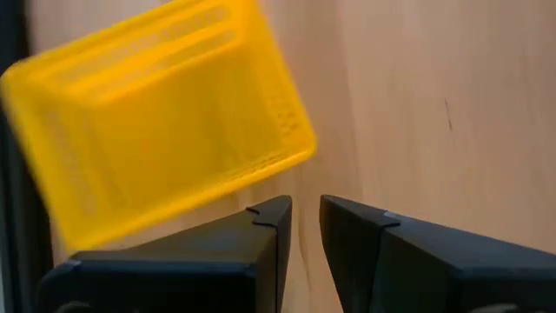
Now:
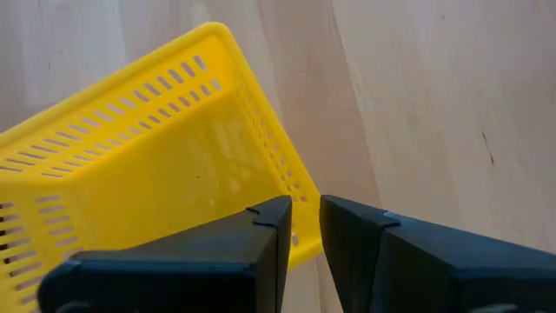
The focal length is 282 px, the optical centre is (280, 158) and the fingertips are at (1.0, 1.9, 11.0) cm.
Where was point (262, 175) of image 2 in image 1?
[266, 122]
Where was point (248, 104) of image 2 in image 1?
[261, 57]
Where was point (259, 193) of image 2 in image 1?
[261, 139]
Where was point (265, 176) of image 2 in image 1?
[268, 124]
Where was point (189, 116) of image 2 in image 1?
[206, 60]
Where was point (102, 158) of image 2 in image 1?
[127, 88]
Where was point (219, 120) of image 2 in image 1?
[232, 68]
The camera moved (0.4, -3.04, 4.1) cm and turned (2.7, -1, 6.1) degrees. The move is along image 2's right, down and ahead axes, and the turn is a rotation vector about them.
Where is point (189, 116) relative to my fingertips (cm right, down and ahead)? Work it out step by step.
In image 1: (206, 60)
Lens distortion: small
Without the rotation = (206, 60) rotated by (-2.7, 1, -6.1) degrees = (203, 83)
Shift in y = 83 - 116 = -33 px
Pixels from centre = 83 - 158 = -75 px
Depth = (focal length * move down - pixels from centre * move ahead) / shift = (282 * (-3.04) - (-75) * 4.1) / (-33) = (-857.28 - (-307.5)) / (-33) = -549.78 / (-33) = 16.7 cm
Right of the camera = (x - centre x) * depth / focal length = (189 - 280) * 16.7 / 282 = -5.4 cm
Down from the camera = (y - centre y) * depth / focal length = (116 - 158) * 16.7 / 282 = -2.5 cm
From the fingertips = (right, down, depth) - fingertips = (-5.4, -2.5, 16.7) - (1.0, 1.9, 11.0) = (-6.4, -4.4, 5.7) cm
Between the fingers? no
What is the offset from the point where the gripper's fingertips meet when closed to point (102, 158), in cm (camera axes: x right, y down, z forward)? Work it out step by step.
In image 1: (127, 88)
Lens distortion: small
Without the rotation = (127, 88) rotated by (-2.7, 1, -6.1) degrees = (129, 119)
Shift in y = 119 - 158 = -39 px
Pixels from centre = 119 - 158 = -39 px
Depth = (focal length * move down - pixels from centre * move ahead) / shift = (282 * (-3.04) - (-39) * 4.1) / (-39) = (-857.28 - (-159.9)) / (-39) = -697.38 / (-39) = 17.9 cm
Right of the camera = (x - centre x) * depth / focal length = (102 - 280) * 17.9 / 282 = -11.3 cm
Down from the camera = (y - centre y) * depth / focal length = (158 - 158) * 17.9 / 282 = 0.0 cm
From the fingertips = (right, down, depth) - fingertips = (-11.3, 0.0, 17.9) - (1.0, 1.9, 11.0) = (-12.3, -1.9, 6.9) cm
Between the fingers? no
